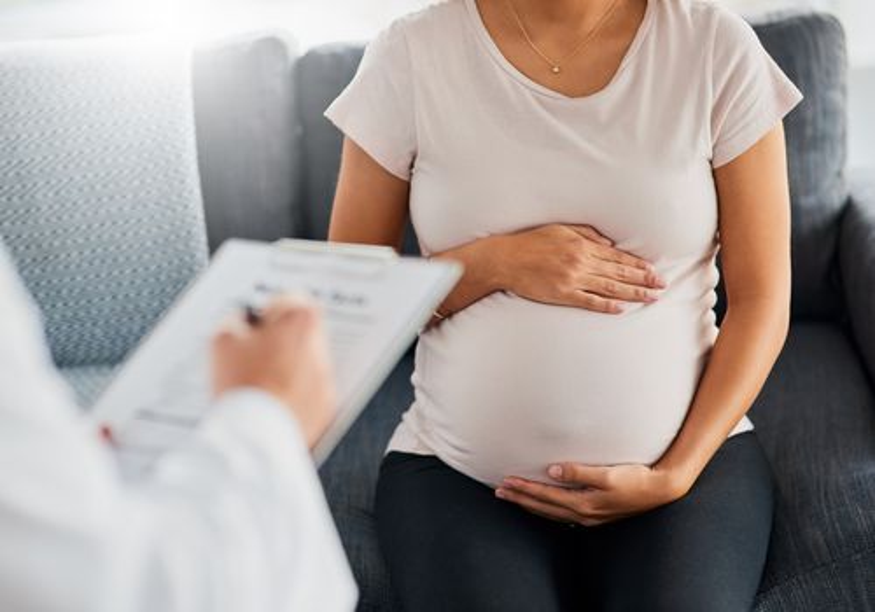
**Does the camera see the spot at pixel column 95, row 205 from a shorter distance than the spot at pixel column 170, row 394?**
no

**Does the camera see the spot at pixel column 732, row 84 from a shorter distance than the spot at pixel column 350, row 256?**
no

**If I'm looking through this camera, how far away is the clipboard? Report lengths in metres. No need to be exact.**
1.3

